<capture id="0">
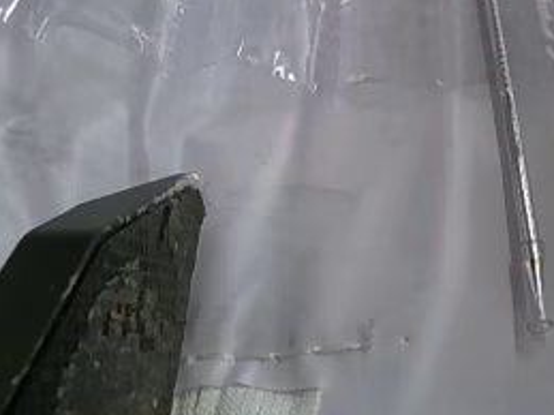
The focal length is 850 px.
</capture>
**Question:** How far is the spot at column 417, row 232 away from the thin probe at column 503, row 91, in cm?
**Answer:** 2.6 centimeters

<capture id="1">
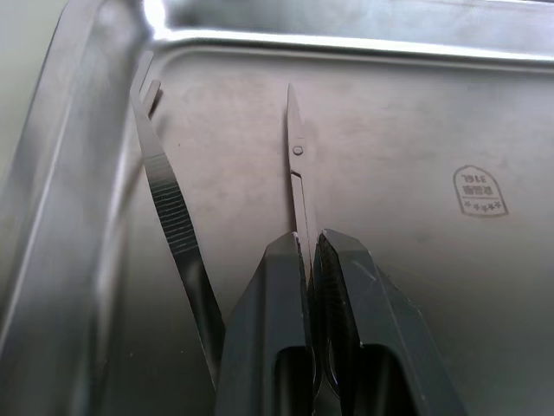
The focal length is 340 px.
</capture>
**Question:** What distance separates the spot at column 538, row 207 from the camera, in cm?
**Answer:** 12.2 centimeters

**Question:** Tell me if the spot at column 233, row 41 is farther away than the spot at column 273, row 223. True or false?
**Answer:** True

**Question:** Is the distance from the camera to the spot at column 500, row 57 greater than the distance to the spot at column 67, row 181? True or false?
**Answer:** True

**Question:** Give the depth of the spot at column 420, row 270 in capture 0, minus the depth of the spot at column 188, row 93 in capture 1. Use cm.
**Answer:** -3.7 centimeters

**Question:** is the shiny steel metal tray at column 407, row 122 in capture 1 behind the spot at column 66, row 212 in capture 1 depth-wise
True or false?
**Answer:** True

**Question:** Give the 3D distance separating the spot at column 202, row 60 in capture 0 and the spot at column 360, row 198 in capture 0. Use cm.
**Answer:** 3.2 centimeters

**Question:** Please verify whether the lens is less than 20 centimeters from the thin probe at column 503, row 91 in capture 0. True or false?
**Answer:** True

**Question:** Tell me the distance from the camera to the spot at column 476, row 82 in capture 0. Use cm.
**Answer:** 11.2 centimeters

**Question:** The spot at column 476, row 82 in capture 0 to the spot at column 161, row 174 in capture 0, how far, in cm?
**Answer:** 4.3 centimeters

